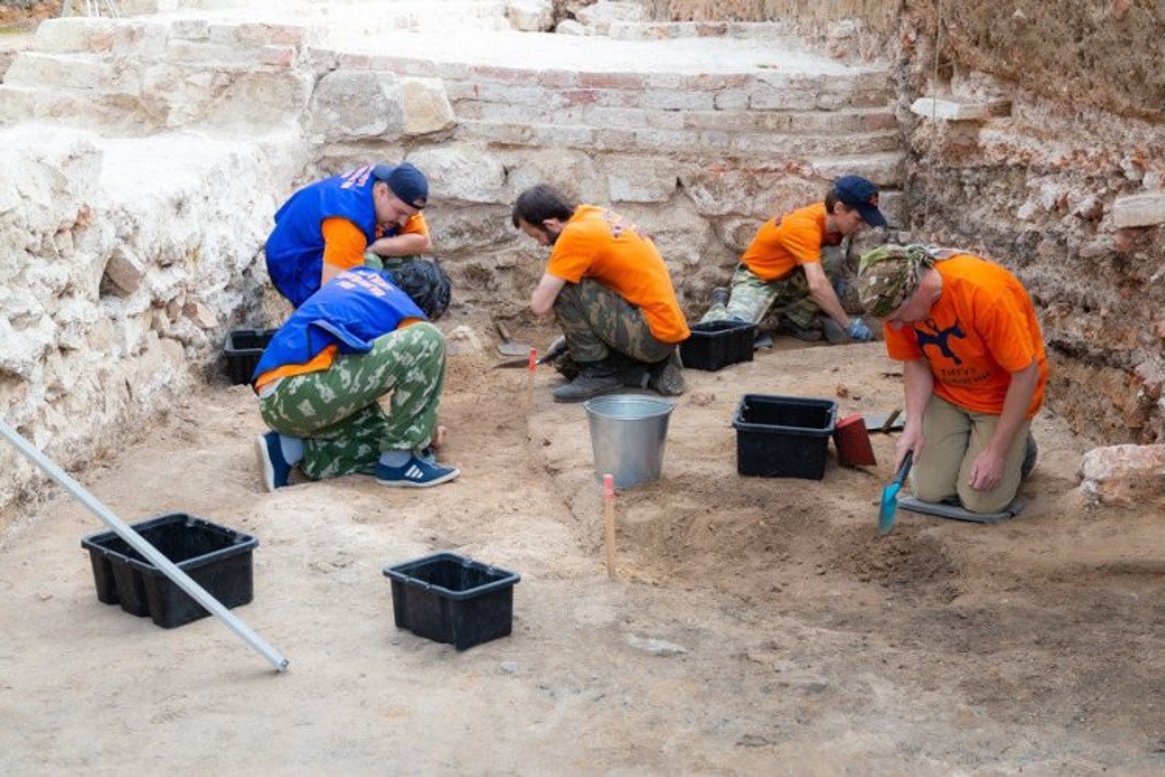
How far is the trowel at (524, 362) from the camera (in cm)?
693.9
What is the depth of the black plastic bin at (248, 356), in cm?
660.5
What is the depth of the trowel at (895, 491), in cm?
474.6
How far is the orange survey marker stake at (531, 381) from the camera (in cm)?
641.0
